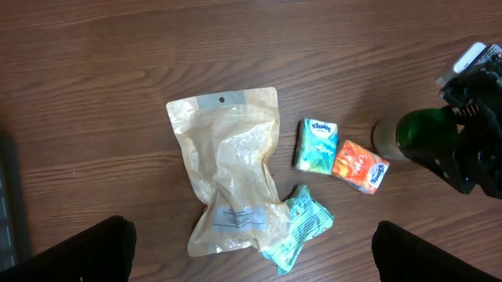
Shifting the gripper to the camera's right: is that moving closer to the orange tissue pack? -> yes
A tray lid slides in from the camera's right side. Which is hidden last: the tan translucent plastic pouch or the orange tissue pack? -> the tan translucent plastic pouch
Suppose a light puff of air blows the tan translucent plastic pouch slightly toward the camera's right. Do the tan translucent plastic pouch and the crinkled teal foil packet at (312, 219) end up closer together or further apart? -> closer together
